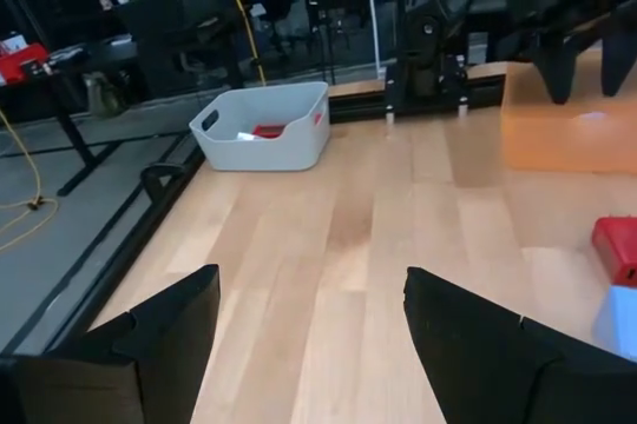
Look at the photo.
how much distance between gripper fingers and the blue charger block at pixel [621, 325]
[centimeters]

24.8 cm

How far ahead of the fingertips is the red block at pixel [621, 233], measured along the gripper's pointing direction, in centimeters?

19.2 cm

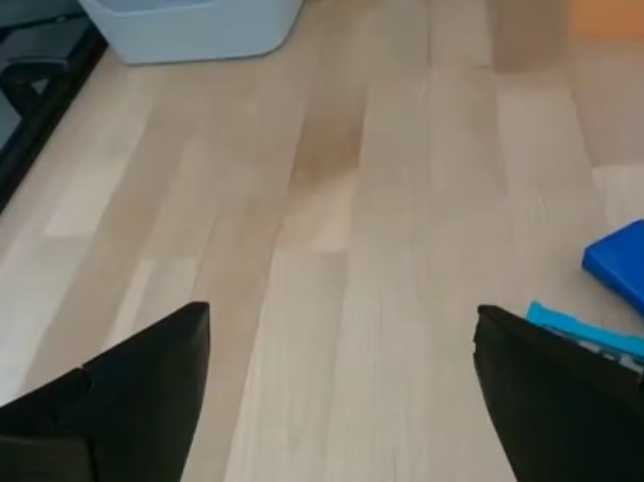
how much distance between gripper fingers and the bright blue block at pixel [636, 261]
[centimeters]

21.2 cm

